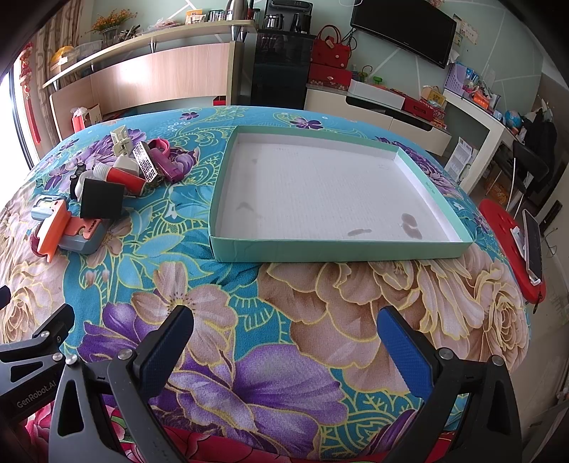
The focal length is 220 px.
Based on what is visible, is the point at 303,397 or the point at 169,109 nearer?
the point at 303,397

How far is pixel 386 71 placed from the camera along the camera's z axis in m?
1.17

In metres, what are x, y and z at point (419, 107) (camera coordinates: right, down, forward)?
(1.049, -1.060, 1.192)

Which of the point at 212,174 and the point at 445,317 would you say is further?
the point at 212,174

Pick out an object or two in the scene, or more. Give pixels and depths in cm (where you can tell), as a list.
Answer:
- red stool (512,249)
- black box (101,203): 16.1 cm
- wooden counter (160,75)
- patterned bar (146,166): 22.4 cm
- shallow green tray (334,249): 17.0 cm

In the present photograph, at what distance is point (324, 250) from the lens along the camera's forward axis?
6.65 inches

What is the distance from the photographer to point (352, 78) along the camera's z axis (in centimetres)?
114.7

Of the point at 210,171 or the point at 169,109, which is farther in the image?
the point at 169,109

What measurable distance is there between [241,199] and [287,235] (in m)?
0.07

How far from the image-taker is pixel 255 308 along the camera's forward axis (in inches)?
5.98

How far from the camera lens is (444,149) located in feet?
4.50

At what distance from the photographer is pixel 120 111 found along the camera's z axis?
3.481ft

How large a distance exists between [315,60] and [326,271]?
1.51 m

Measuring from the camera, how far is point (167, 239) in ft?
0.59

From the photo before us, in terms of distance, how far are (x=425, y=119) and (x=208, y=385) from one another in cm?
196.2

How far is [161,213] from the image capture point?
200 mm

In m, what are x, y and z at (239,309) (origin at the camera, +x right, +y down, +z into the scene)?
(-0.032, 0.047, 0.150)

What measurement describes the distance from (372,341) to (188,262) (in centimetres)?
16.0
